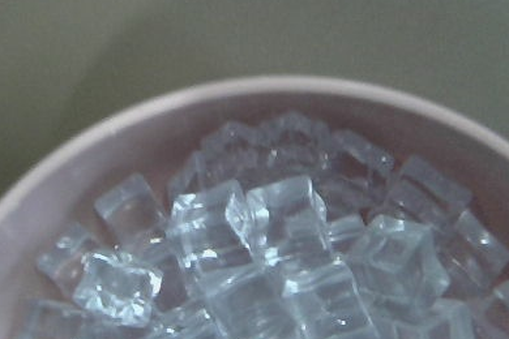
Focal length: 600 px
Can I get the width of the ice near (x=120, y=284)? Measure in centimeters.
2.3 centimeters
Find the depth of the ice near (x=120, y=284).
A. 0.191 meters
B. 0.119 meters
A
